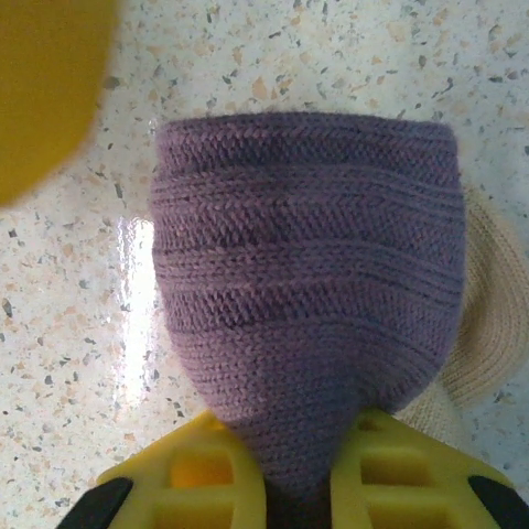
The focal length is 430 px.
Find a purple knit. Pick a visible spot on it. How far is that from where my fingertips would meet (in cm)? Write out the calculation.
Where the fingertips would meet: at (298, 429), depth ~ 9.3 cm
Purple knit: at (309, 236), depth ~ 6.6 cm
Ahead = object depth - fingertip depth = 6.6 - 9.3 = -2.7 cm
Right of the fingertips ~ 0.1 cm
Down from the fingertips ~ -4.0 cm
Straight-line distance = sqrt(ahead**2 + right**2 + down**2) = sqrt((-2.7)**2 + 0.1**2 + (-4.0)**2) = 4.8 cm
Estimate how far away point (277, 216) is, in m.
0.07
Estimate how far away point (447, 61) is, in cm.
10.6
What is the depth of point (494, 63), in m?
0.10
